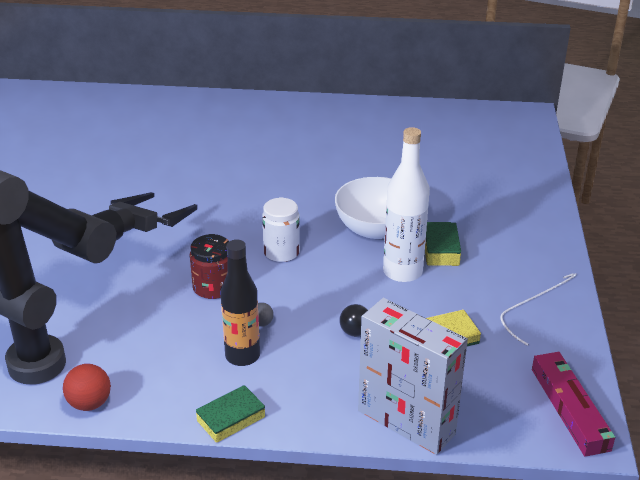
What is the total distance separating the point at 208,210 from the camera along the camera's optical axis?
6.533 ft

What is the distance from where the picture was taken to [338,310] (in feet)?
5.682

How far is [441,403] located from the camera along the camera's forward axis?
139.1 centimetres

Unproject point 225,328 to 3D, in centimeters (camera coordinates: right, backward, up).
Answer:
(-15.6, -157.9, -14.6)

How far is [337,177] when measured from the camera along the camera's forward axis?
2.097 metres

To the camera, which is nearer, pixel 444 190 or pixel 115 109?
pixel 444 190

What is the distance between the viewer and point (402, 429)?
1479mm

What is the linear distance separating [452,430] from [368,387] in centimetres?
14.4

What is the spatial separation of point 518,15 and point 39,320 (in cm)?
335.8

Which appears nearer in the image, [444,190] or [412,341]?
[412,341]

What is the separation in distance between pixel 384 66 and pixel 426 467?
1.194 metres

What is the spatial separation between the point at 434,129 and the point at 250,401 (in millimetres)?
997

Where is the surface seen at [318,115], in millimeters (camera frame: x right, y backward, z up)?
(-4, -2326, 303)

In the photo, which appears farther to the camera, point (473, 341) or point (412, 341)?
point (473, 341)

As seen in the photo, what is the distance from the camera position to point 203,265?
1707 millimetres

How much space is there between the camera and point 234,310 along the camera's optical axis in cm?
154.2

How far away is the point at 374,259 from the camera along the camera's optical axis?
1856mm
